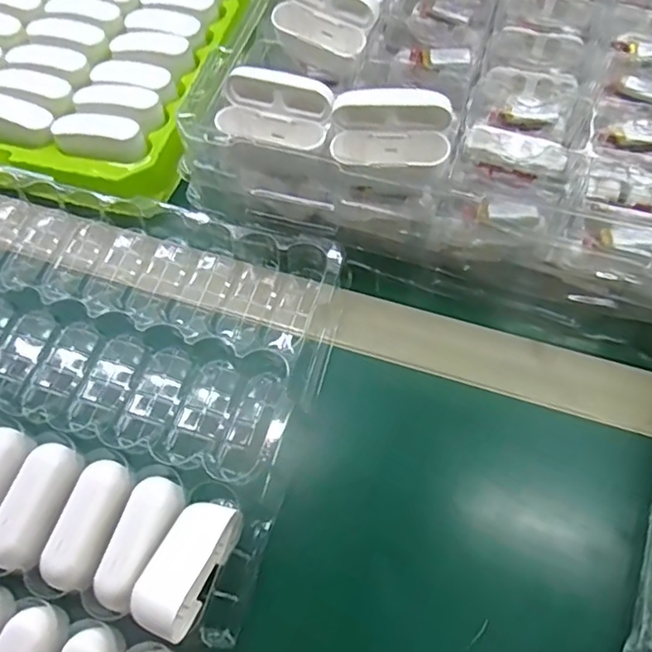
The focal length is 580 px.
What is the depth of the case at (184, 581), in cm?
27.9
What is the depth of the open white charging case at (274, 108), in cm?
34.3
